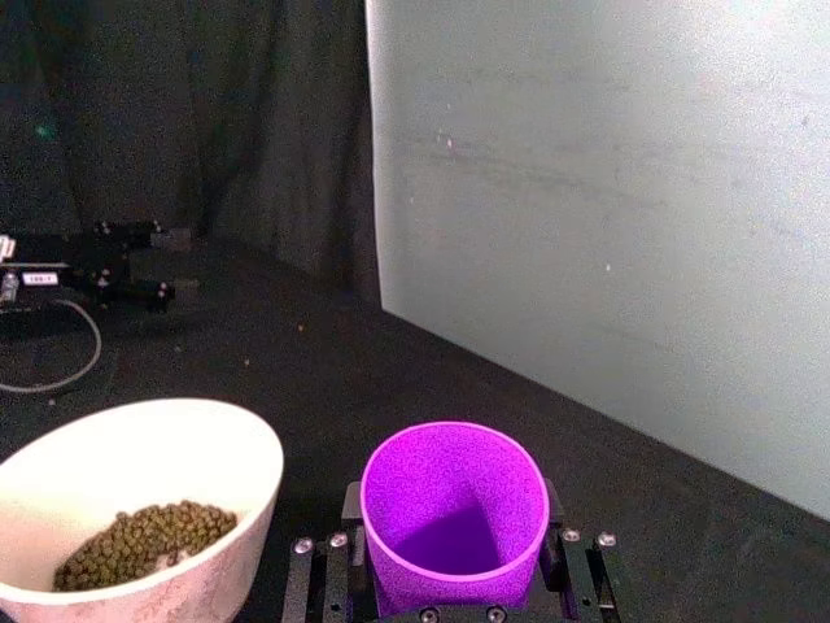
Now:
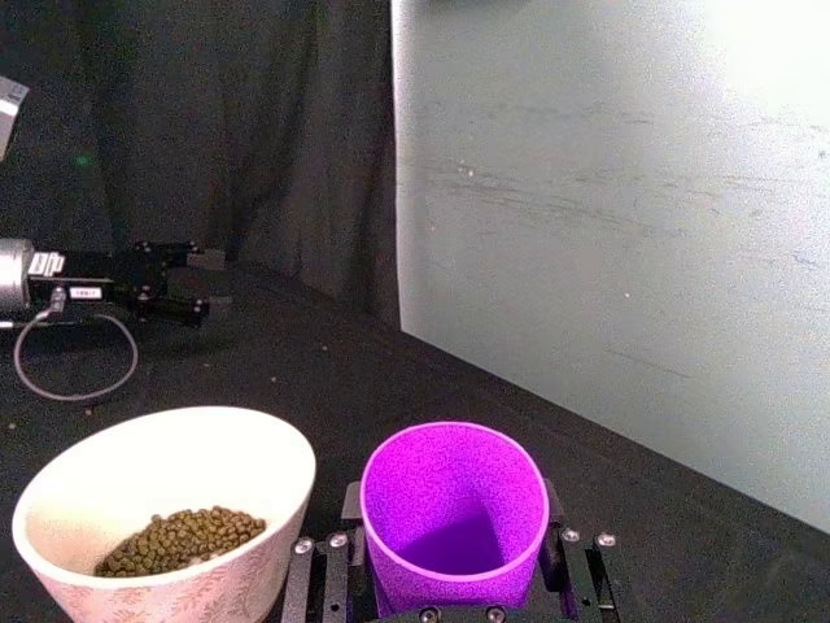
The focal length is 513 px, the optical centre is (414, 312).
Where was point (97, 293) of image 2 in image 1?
[53, 279]
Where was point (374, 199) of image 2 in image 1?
[350, 170]
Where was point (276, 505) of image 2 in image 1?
[247, 499]
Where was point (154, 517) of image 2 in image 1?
[119, 514]
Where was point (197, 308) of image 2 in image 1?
[162, 292]
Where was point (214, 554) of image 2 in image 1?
[183, 552]
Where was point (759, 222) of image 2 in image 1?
[740, 193]
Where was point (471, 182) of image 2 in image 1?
[450, 152]
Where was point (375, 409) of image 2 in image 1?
[352, 391]
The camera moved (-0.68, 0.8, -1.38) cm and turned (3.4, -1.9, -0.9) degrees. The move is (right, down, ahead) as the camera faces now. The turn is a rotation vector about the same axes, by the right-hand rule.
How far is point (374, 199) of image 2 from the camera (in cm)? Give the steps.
Same point in image 1: (350, 170)
Lens distortion: small
Corrected for the turn = (350, 170) rotated by (-3.4, 1.9, 0.9) degrees = (370, 202)
Shift in x = 370 − 374 = -4 px, too small to triangulate
Depth ≈ 96.3 cm
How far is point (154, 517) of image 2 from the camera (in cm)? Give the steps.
Same point in image 1: (119, 514)
Lens distortion: small
Corrected for the turn = (119, 514) rotated by (-3.4, 1.9, 0.9) degrees = (131, 541)
Shift in y = 541 − 517 = 24 px
Pixels from centre = 541 − 312 = 229 px
Depth = (focal length × move down − pixels from centre × move ahead) ÷ shift = (513 × 0.8 − 229 × (-1.38)) ÷ 24 = (410.4 − (-316.02)) ÷ 24 = 726.42 ÷ 24 = 30.3 cm
